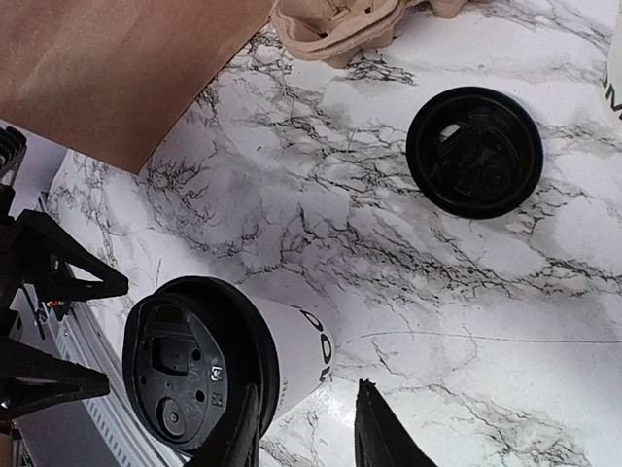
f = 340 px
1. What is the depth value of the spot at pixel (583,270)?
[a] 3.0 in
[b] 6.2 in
[b]
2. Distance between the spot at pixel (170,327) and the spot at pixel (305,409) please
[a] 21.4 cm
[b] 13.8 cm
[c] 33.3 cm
[b]
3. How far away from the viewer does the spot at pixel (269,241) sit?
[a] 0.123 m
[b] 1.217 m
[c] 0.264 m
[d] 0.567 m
[c]
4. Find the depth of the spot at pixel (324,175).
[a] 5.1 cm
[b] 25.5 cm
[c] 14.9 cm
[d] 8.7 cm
[b]
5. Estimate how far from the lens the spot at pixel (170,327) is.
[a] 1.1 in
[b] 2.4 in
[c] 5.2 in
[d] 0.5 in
[c]
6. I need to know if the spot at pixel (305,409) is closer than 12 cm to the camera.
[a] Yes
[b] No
[b]
